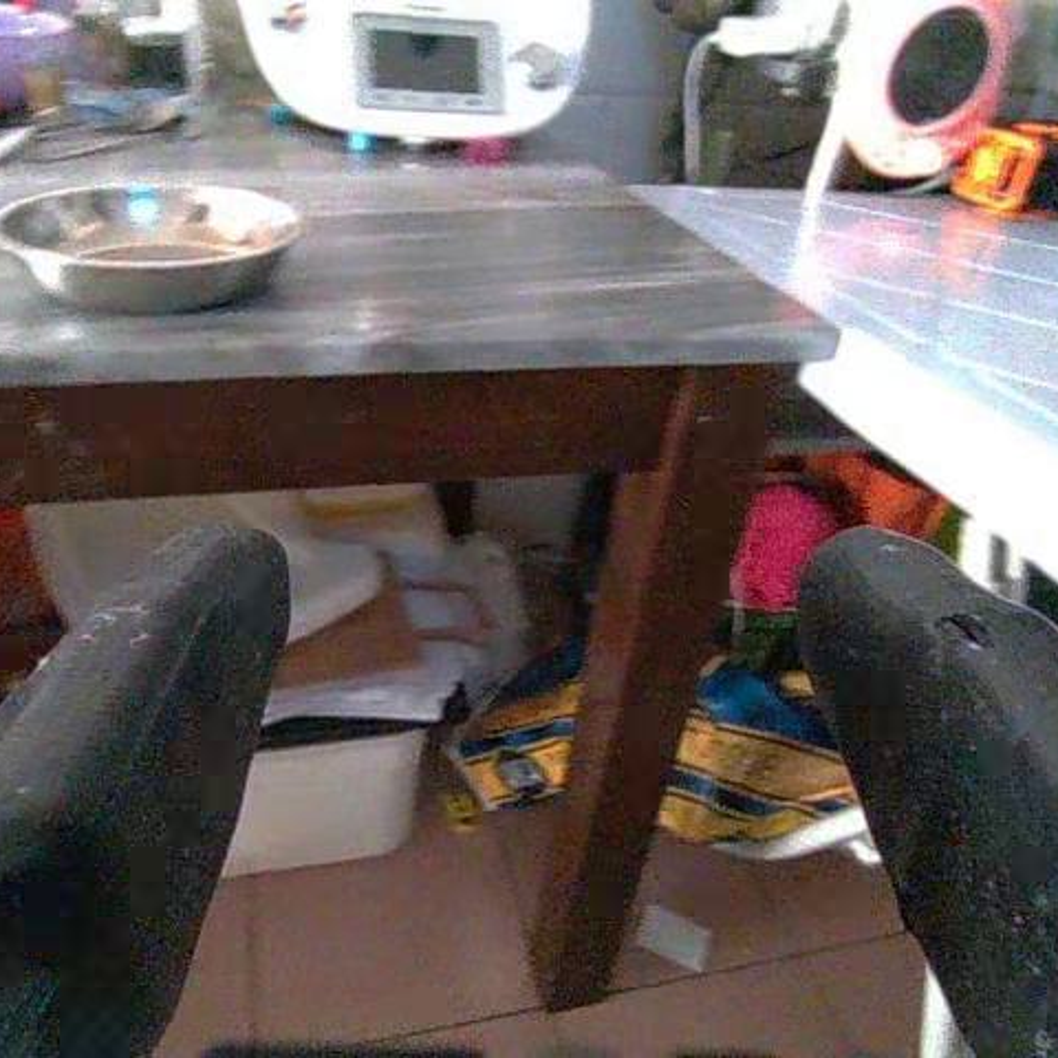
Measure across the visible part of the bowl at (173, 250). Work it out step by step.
Real size ≈ 11.5 cm
Edge pixels: (3, 250), (287, 250)
Size in the image = 287 - 3 = 284 px
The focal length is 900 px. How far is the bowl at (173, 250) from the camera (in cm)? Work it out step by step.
Depth = focal length · real size / size in the image = 900 · 11.5 / 284 = 36.4 cm
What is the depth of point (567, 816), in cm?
71.3
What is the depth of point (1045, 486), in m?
0.34
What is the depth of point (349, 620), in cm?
86.5
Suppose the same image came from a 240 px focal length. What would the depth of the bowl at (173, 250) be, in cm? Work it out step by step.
Depth = focal length · real size / size in the image = 240 · 11.5 / 284 = 9.7 cm
